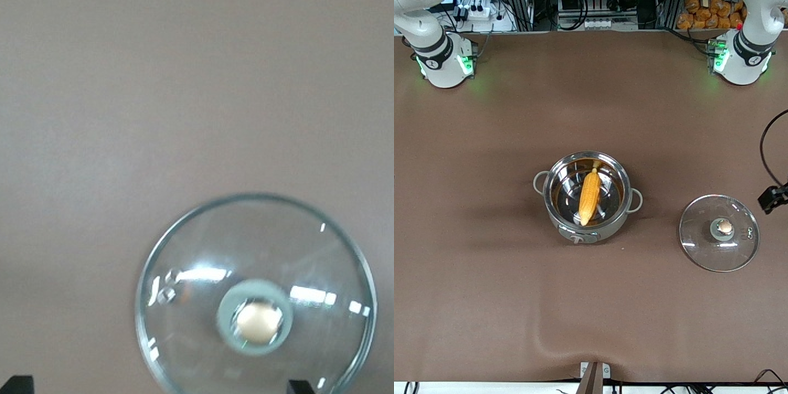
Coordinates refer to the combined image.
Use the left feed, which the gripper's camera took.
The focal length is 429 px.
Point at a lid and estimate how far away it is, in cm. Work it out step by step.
Location: (195, 257)
Edges: (170, 226), (337, 393)
Apparent size = √((337 - 170)² + (393 - 226)²) = 236 px
Physical size ≈ 24.3 cm
Distance = focal length × physical size / apparent size = 429 × 24.3 / 236 = 44.2 cm
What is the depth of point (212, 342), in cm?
44.7
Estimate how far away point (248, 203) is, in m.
0.44
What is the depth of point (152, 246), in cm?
44.9
